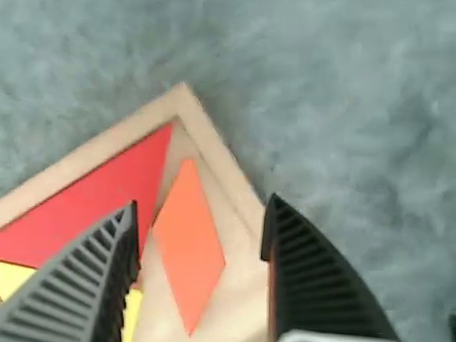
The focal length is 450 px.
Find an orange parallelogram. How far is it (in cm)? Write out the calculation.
Position in the image: (190, 243)
Edges: (161, 255), (218, 237)
Apparent span = √((218 − 161)² + (255 − 237)²) = 60 px
True span ≈ 2.3 cm
Distance = focal length × true span ÷ apparent span = 450 × 2.3 ÷ 60 = 17.2 cm
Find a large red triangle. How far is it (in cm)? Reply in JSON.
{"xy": [83, 205], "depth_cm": 16.4}
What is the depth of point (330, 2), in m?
0.168
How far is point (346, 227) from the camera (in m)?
0.183
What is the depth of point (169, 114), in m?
0.163
